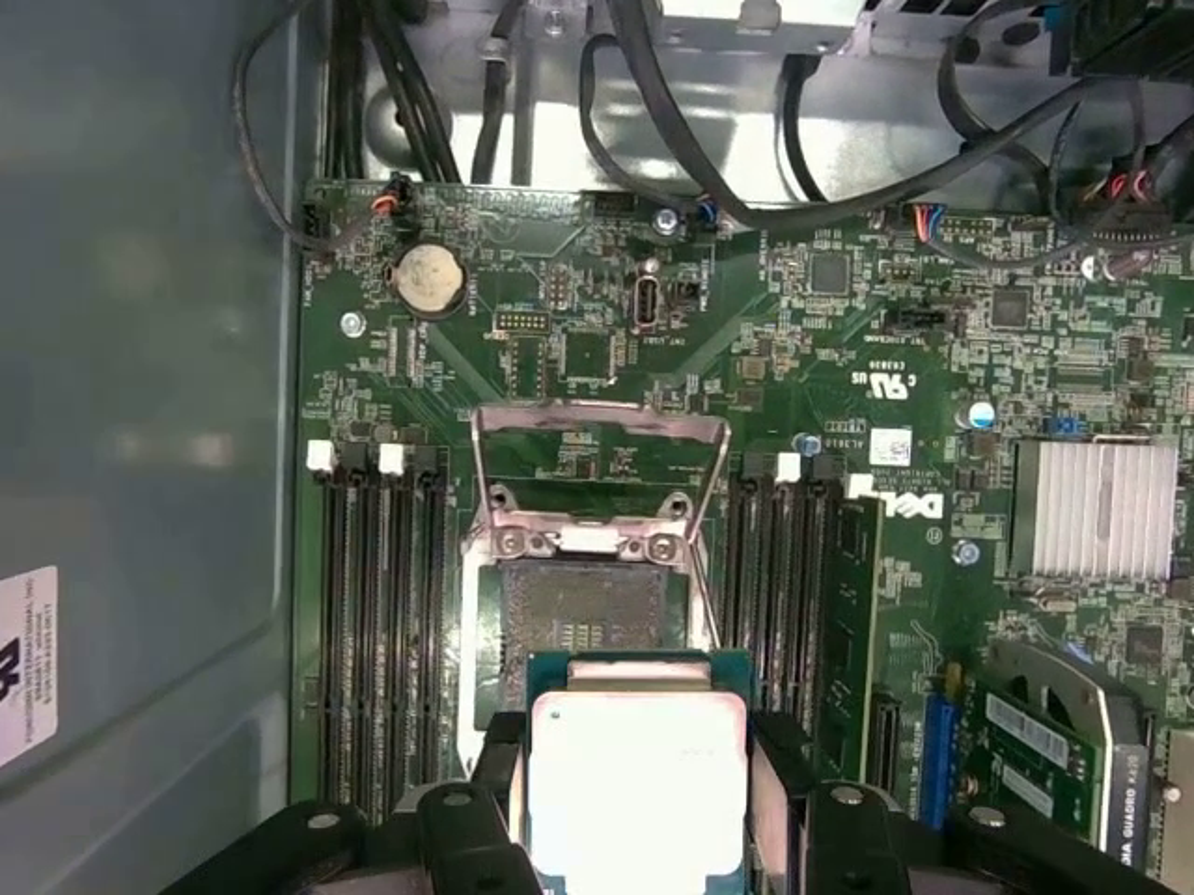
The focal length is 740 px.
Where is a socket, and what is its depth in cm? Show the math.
Pixel: (581, 627)
Edge pixels: (500, 631), (684, 634)
Apparent size = sqrt((684 - 500)^2 + (634 - 631)^2) = 184 px
Actual size ≈ 5.8 cm
Distance from the camera = focal length * actual size / apparent size = 740 * 5.8 / 184 = 23.3 cm
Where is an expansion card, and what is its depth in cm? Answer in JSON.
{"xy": [1082, 748], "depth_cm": 17.2}
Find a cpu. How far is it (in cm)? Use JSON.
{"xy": [640, 780], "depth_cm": 14.6}
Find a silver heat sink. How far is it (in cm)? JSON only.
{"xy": [1101, 509], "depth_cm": 22.6}
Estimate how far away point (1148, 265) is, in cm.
23.5
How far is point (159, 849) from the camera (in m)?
0.169
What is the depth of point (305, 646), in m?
0.232
